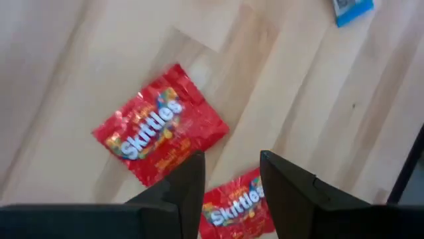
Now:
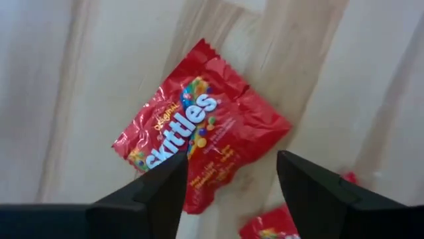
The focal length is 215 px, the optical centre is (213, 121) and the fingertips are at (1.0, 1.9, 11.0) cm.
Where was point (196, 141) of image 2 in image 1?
[164, 134]
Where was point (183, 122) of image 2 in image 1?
[156, 118]
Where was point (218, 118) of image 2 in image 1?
[182, 118]
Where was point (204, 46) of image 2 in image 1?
[178, 67]
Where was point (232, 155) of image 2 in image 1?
[189, 146]
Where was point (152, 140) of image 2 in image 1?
[129, 130]
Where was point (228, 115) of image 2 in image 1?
[189, 117]
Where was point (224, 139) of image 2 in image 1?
[184, 134]
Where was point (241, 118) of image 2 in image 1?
[197, 120]
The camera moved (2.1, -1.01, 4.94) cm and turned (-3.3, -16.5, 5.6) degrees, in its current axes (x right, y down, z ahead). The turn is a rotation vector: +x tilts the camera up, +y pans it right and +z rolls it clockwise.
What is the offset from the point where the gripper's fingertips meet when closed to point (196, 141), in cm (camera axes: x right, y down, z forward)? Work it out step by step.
In image 1: (164, 134)
Lens distortion: small
With the camera's turn undone = (164, 134) rotated by (3.3, 16.5, -5.6) degrees = (228, 123)
Disparity in x = 228 - 196 = 32 px
Pixels from centre = 228 - 213 = 15 px
Depth = (focal length × move right - pixels from centre × move ahead) / disparity = (215 × 2.1 - 15 × 4.94) / 32 = (451.5 - 74.1) / 32 = 377.4 / 32 = 11.8 cm
Right of the camera = (x - centre x) × depth / focal length = (196 - 213) × 11.8 / 215 = -0.9 cm
Down from the camera = (y - centre y) × depth / focal length = (141 - 121) × 11.8 / 215 = 1.1 cm
Offset = (right, down, depth) - fingertips = (-0.9, 1.1, 11.8) - (1.0, 1.9, 11.0) = (-1.9, -0.8, 0.8) cm
Between the fingers? maybe
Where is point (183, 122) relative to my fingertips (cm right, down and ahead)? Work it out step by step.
In image 1: (156, 118)
Lens distortion: small
With the camera's turn undone = (156, 118) rotated by (3.3, 16.5, -5.6) degrees = (218, 108)
Disparity in x = 218 - 183 = 35 px
Pixels from centre = 218 - 213 = 5 px
Depth = (focal length × move right - pixels from centre × move ahead) / disparity = (215 × 2.1 - 5 × 4.94) / 35 = (451.5 - 24.7) / 35 = 426.8 / 35 = 12.2 cm
Right of the camera = (x - centre x) × depth / focal length = (183 - 213) × 12.2 / 215 = -1.7 cm
Down from the camera = (y - centre y) × depth / focal length = (122 - 121) × 12.2 / 215 = 0.1 cm
Offset = (right, down, depth) - fingertips = (-1.7, 0.1, 12.2) - (1.0, 1.9, 11.0) = (-2.7, -1.8, 1.2) cm
Between the fingers? no
